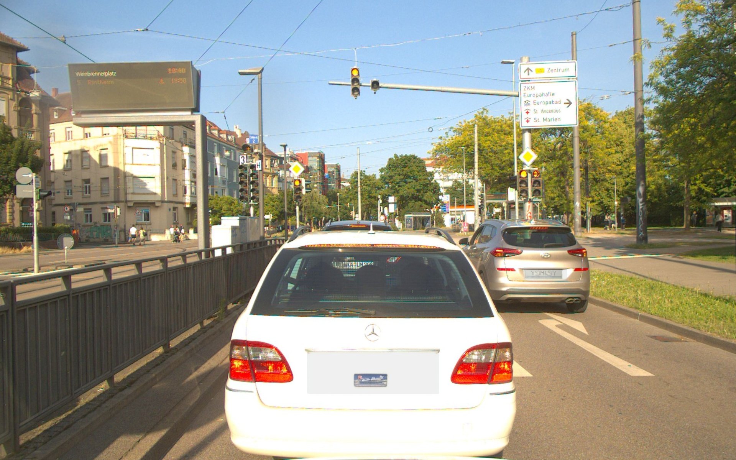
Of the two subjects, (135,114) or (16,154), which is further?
(16,154)

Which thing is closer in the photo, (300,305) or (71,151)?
(300,305)

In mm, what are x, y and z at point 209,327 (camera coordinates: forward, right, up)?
(7951, -2111, -1234)

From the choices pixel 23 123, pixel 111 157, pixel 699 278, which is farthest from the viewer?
pixel 111 157

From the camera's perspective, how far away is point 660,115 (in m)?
24.7

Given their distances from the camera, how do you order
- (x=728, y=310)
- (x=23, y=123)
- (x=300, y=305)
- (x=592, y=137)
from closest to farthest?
(x=300, y=305)
(x=728, y=310)
(x=592, y=137)
(x=23, y=123)

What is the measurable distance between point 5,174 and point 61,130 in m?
41.5

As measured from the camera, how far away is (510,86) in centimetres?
1911

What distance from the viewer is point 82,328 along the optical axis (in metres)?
4.39

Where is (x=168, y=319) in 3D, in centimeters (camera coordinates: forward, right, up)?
(627, -208, -90)

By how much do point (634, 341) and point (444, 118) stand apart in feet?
74.6

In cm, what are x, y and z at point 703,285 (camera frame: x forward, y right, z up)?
(1293, 688, -118)

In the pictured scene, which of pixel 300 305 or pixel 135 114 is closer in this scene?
pixel 300 305

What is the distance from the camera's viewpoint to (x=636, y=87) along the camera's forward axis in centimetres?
2989

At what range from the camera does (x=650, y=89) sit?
83.5 ft

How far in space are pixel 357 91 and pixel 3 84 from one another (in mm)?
42990

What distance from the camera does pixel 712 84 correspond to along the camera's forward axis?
21.0m

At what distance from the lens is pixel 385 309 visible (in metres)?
3.29

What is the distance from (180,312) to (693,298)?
29.1 feet

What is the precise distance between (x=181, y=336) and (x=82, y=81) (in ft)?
12.1

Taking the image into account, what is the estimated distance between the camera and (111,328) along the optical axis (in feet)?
16.1

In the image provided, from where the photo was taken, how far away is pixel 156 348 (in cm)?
596

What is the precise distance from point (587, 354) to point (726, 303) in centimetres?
431
